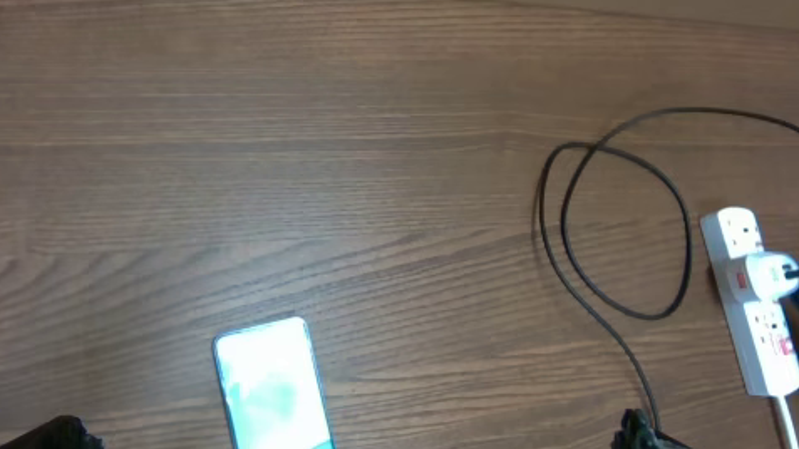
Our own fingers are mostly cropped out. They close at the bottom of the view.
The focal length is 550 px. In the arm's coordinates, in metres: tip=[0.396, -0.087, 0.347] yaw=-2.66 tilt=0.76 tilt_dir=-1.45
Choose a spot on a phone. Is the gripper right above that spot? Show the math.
Phone: pixel (265, 361)
Going straight down, the gripper lands at: (209, 403)
Gap right in the image: about 0.041 m
Gap up in the image: about 0.033 m
Image right, in the arm's axes = (cos(yaw), sin(yaw)) = (cos(-2.66), sin(-2.66)) = (-0.886, -0.463)
Image up, in the arm's axes = (-sin(yaw), cos(yaw)) = (0.463, -0.886)
Move = gap right * image right + gap up * image up = 0.041 * (-0.886, -0.463) + 0.033 * (0.463, -0.886) = (-0.021, -0.048) m
Target = tip + move = (0.396, -0.087) + (-0.021, -0.048) = (0.375, -0.135) m
Distance to move = sqrt((-0.021)^2 + (-0.048)^2) = 0.052 m
Lined up (within 0.02 m)? 0.052 >= 0.02, so no
